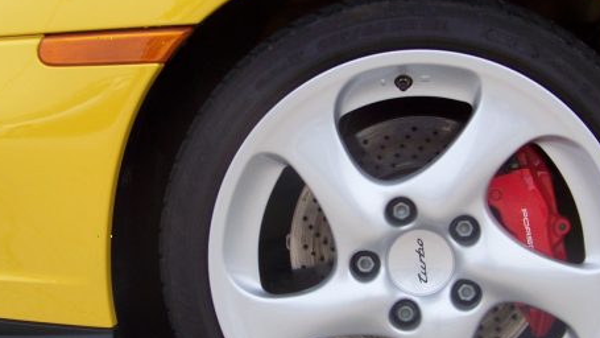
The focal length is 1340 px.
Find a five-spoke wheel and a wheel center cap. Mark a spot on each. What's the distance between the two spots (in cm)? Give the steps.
Five-spoke wheel: at (422, 248), depth: about 160.1 cm
Wheel center cap: at (420, 262), depth: about 160.1 cm
Difference across the image: about 1.6 cm
Depth difference = 160.1 - 160.1 = 0.0 cm
Straight-line distance = sqrt(difference across the image^2 + depth difference^2) = sqrt(1.6^2 + 0.0^2) = 1.6 cm
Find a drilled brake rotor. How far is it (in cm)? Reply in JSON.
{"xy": [385, 164], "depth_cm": 171.6}
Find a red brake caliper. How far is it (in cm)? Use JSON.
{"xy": [530, 215], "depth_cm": 167.1}
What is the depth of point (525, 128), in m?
1.58
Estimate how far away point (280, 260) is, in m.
1.75
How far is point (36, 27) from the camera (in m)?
1.60
